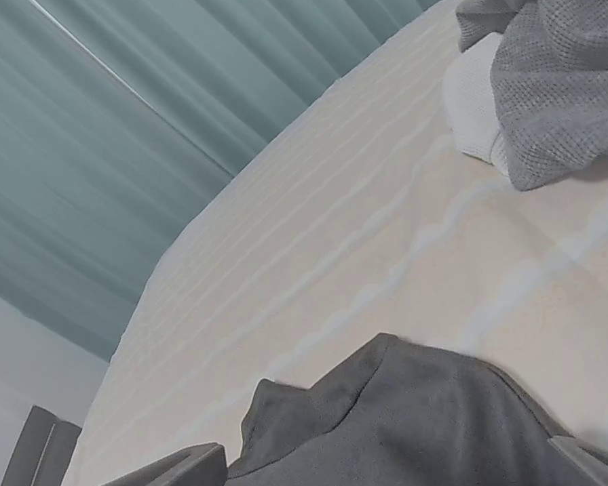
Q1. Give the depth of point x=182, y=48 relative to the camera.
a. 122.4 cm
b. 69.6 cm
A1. a.

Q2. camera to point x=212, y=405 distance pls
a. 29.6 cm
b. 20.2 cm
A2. a.

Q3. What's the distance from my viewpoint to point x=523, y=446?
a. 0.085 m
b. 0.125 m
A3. a.

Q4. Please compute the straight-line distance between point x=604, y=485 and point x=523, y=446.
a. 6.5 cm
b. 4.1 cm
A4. b.

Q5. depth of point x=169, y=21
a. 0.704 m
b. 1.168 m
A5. b.

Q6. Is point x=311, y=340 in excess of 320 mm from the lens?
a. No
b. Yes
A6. a.

